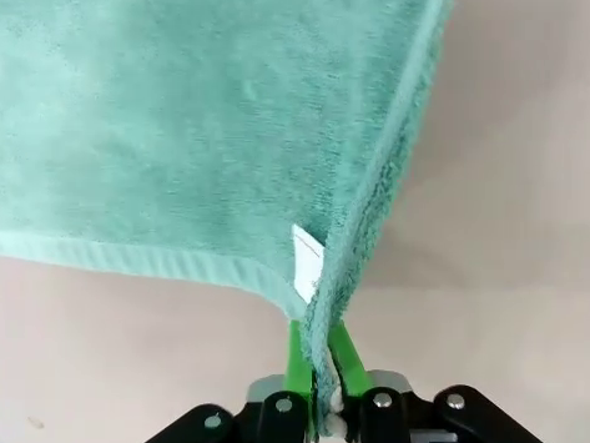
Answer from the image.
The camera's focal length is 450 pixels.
Q1. Where along the depth axis is point (157, 277), counting from the camera? A rough figure will do.
A1. about 245 mm

Q2. Where along the depth axis is point (356, 46), counting from the camera? A rough figure will do.
A2. about 182 mm

Q3. Where along the depth axis is point (296, 227), counting from the camera? A rough figure will do.
A3. about 216 mm

Q4. Where along the depth axis is point (518, 160), counting from the camera? A rough figure will do.
A4. about 181 mm

Q5. Where along the depth axis is point (437, 313), counting from the camera? A rough figure will do.
A5. about 214 mm

Q6. Where along the depth axis is point (518, 265), counting from the camera? A rough figure will do.
A6. about 196 mm

Q7. How far from the camera would you say point (574, 358) is? A rough figure will do.
A7. about 204 mm

Q8. Work out how far point (356, 46) is from point (518, 265). A rough figure will do.
A8. about 125 mm

